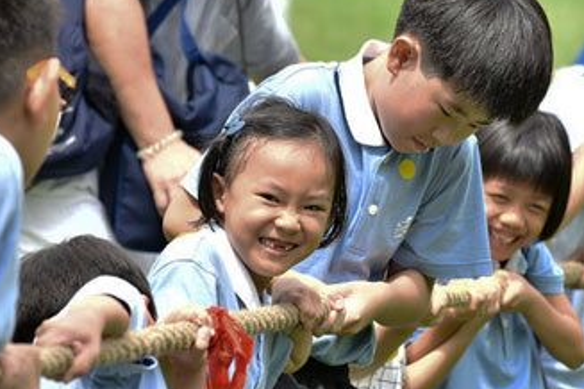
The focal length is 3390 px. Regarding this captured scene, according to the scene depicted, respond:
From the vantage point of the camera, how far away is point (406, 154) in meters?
6.81

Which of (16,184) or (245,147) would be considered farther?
(245,147)

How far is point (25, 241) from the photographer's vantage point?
28.7 ft

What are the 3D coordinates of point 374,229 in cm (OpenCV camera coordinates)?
(17, 7, 687)

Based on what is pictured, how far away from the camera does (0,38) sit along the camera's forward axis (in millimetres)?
4918

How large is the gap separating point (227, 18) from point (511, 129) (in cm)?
158

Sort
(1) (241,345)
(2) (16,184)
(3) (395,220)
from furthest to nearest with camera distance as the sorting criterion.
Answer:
(3) (395,220)
(1) (241,345)
(2) (16,184)

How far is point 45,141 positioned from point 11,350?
406 mm

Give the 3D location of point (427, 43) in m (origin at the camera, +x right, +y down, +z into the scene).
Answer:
(0.26, -0.29, 6.61)

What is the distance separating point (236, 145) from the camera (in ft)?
21.0

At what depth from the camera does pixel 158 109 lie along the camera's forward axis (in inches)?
332

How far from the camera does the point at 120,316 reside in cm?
548

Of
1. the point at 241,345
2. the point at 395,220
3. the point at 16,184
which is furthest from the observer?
the point at 395,220

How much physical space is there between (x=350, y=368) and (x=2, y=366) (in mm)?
2723

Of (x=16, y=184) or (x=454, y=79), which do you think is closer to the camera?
(x=16, y=184)

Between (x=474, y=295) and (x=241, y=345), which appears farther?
(x=474, y=295)

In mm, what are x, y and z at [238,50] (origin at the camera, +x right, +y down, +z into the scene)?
(-150, -403, 9491)

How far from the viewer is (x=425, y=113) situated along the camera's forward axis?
658 centimetres

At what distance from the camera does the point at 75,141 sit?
27.5 feet

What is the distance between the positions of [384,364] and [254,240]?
4.18 feet

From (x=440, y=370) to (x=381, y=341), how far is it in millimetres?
489

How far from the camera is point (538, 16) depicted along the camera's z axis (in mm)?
6691

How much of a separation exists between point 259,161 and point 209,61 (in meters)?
2.52
